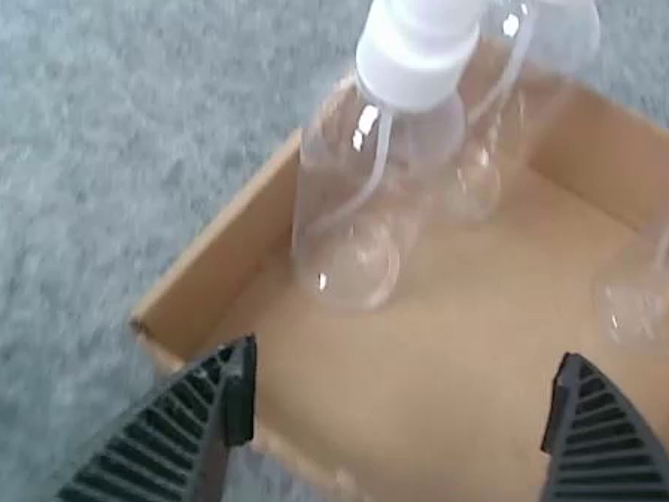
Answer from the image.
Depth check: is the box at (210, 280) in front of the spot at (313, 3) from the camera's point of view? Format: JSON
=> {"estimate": true}
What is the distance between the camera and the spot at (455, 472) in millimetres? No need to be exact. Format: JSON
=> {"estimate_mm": 227}
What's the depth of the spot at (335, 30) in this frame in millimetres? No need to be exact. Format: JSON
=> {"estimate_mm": 298}
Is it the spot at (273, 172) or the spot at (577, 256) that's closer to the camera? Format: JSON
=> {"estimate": "spot at (273, 172)"}
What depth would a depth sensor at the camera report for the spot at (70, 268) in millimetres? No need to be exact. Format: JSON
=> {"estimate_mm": 237}
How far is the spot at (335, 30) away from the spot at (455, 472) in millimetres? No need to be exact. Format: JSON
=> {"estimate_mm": 190}
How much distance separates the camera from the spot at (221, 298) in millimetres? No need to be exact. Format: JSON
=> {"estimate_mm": 228}
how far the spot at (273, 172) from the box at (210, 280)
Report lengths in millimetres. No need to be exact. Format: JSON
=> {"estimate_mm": 40}
